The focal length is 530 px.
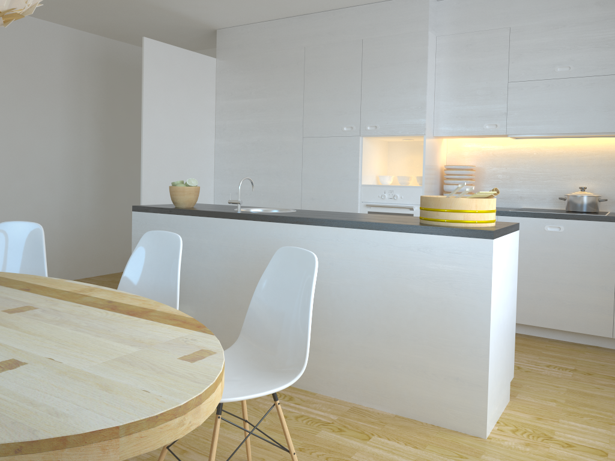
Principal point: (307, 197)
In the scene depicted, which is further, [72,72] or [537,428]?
[72,72]

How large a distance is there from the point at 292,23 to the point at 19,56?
2682 millimetres

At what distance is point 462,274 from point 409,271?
0.25 m

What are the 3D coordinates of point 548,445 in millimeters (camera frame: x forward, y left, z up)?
(2366, -1073, -1108)

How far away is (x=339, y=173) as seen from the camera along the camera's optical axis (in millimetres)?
4831

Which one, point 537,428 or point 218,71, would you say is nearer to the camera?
point 537,428

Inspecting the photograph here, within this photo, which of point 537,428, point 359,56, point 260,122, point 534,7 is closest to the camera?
point 537,428

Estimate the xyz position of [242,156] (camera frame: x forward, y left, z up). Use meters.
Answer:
(5.42, 0.66, 0.41)

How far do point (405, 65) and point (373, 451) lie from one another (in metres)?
3.16

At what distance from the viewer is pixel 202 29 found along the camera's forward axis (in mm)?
5574

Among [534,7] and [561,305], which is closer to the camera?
[561,305]

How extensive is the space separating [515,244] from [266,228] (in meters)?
1.36

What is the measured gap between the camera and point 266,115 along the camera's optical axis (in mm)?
5248

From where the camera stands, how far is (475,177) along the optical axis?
4.76m

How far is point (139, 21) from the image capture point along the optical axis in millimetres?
5363

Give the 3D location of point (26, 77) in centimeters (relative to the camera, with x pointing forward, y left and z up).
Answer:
(526, 278, 118)

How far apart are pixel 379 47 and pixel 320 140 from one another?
976mm

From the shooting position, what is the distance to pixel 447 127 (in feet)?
14.8

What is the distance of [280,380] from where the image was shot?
181 cm

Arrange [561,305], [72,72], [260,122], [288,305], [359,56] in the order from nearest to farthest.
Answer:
[288,305] < [561,305] < [359,56] < [260,122] < [72,72]

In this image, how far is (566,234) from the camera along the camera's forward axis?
3.85 m

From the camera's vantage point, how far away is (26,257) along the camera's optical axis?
2.80 m

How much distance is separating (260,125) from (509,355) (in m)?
3.31
